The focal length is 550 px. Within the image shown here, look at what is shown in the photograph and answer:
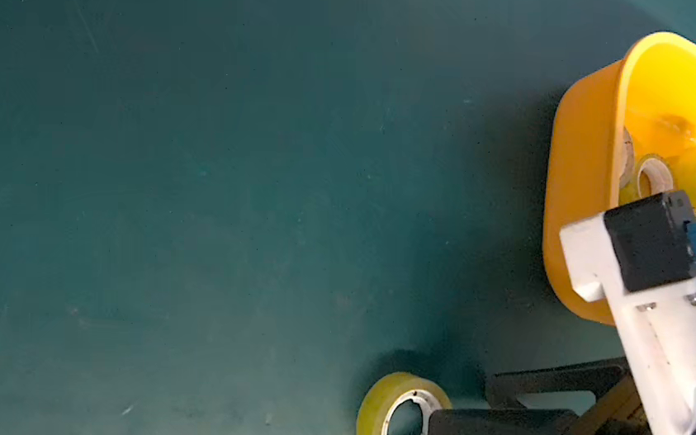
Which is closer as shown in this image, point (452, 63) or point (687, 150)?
point (452, 63)

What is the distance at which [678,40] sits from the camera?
11.47 inches

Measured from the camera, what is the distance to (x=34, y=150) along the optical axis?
0.741 ft

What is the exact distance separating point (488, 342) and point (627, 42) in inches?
8.57

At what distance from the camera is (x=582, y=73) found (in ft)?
1.10

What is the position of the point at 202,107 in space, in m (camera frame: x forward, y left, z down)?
(0.248, 0.061, -0.045)

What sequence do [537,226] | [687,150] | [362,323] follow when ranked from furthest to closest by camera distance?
[687,150] > [537,226] > [362,323]

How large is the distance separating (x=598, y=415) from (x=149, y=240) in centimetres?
19.2

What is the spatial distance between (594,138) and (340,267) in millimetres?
144

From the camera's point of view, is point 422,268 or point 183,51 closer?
point 183,51

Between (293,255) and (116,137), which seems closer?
(116,137)

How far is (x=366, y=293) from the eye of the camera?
0.28 metres

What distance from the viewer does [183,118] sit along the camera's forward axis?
0.24 meters

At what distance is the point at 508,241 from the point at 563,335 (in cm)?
6.6

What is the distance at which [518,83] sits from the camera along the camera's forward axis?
0.31m

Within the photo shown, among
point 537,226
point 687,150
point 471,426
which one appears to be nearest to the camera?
point 471,426

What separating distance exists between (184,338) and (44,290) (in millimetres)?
53

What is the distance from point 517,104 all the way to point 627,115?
3.56 inches

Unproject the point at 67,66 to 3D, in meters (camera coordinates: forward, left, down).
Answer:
(0.229, 0.107, -0.056)

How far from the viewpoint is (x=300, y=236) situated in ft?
0.87

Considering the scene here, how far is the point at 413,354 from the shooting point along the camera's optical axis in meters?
0.29

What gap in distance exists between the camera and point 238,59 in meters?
0.25

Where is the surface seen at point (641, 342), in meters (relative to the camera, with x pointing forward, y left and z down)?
(0.190, -0.105, 0.042)
